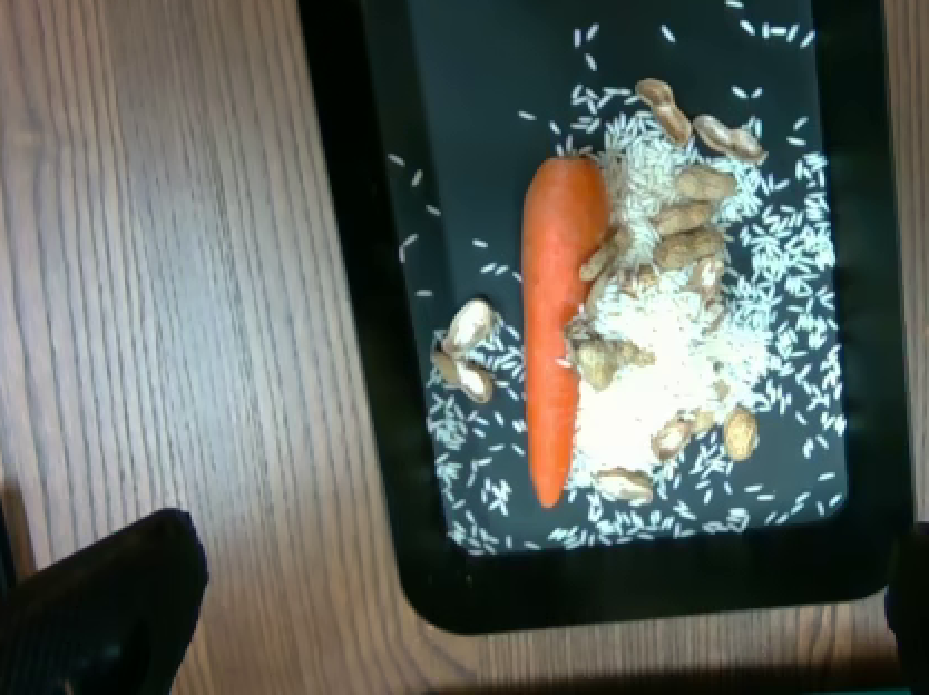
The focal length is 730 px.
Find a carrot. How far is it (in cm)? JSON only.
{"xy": [569, 201], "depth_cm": 25.5}
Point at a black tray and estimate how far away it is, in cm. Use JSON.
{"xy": [809, 562], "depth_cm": 29.5}
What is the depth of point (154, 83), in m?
0.283
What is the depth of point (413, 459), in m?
0.296
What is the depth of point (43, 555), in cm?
32.0
